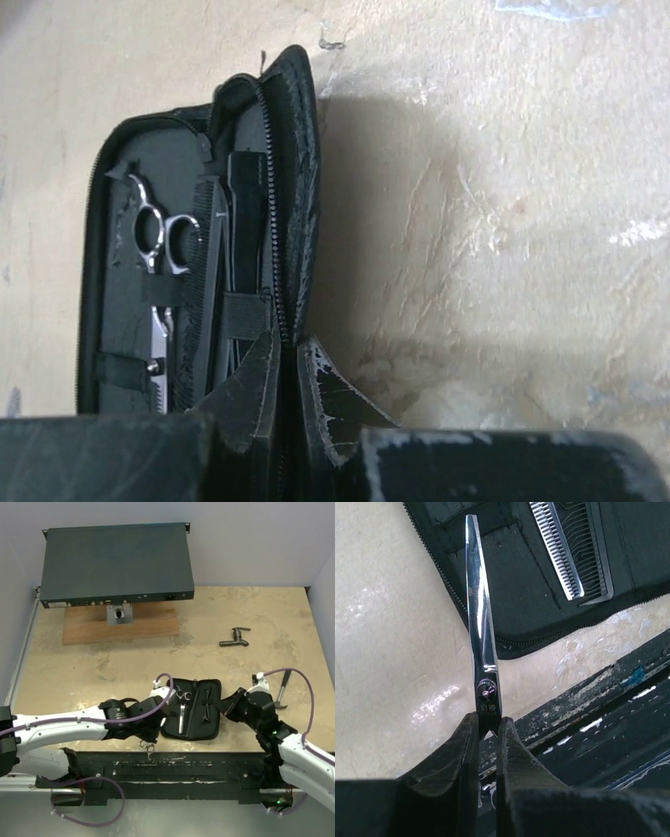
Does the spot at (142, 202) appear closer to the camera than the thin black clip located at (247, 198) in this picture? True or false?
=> false
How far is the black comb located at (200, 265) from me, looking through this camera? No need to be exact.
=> around 8 inches
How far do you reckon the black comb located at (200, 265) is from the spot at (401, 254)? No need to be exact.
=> around 4 inches
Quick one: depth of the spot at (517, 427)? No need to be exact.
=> around 6 inches
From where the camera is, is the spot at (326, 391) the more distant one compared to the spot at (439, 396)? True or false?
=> false
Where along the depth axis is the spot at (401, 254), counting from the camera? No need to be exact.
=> around 7 inches
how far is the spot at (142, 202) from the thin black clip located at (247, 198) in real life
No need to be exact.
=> around 3 inches
